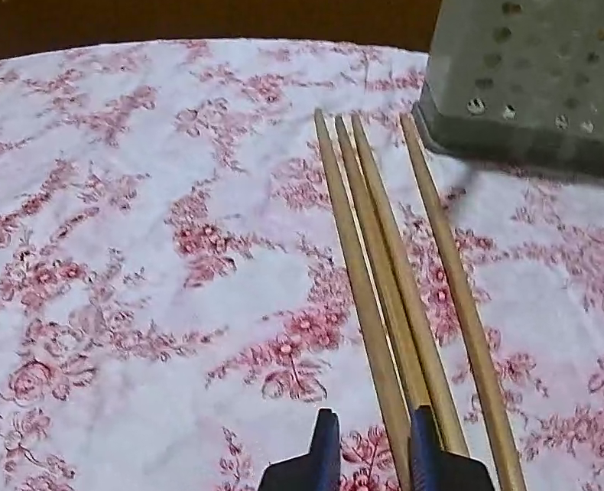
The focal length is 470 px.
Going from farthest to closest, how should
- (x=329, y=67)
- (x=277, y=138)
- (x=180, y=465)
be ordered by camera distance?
1. (x=329, y=67)
2. (x=277, y=138)
3. (x=180, y=465)

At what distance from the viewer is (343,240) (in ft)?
0.62

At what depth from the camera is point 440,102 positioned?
0.756 ft

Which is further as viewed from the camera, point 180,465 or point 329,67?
point 329,67

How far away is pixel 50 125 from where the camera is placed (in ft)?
0.83

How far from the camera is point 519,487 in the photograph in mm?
115

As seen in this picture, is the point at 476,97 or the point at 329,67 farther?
the point at 329,67

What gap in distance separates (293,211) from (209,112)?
0.324 ft

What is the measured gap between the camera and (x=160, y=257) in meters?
0.18

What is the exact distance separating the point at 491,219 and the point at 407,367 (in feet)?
0.31

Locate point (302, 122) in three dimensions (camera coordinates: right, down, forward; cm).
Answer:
(-0.1, -6.8, 25.5)

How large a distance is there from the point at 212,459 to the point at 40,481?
5.6 centimetres

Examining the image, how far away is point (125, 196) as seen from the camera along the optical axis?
0.20 meters

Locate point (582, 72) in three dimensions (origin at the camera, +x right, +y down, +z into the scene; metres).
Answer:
(0.140, -0.095, 0.202)

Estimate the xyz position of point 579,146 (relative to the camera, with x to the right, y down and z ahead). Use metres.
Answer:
(0.158, -0.063, 0.237)

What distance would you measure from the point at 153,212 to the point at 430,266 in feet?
0.39

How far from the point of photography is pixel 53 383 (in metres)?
0.14

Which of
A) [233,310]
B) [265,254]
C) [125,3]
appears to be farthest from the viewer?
[125,3]

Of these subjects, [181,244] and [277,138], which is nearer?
[181,244]

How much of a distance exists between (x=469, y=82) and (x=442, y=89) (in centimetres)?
1.6

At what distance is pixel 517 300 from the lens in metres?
0.17

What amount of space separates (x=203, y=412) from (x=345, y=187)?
12.1 cm

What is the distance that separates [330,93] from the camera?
0.929 ft
